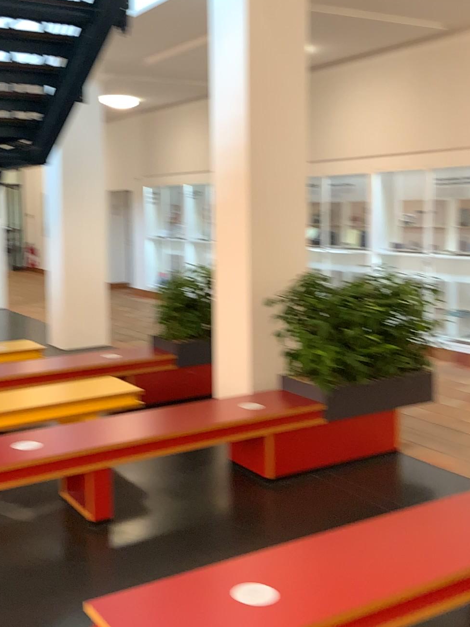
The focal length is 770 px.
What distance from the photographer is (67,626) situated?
328cm

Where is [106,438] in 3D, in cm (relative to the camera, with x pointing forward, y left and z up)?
(442, 73, -70)

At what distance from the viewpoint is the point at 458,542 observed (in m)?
2.99

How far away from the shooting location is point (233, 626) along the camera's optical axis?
96.1 inches

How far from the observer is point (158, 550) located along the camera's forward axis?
3970 millimetres

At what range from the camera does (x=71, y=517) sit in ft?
14.4

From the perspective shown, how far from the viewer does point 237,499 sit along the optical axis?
4718mm

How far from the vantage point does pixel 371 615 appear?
8.53ft

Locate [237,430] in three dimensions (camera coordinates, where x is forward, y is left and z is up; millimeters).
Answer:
(4626, -12, -687)

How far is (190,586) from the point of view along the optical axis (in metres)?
2.68

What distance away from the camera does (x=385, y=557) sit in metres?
2.87

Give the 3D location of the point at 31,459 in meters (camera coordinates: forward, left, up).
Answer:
(4.13, 1.08, -0.77)
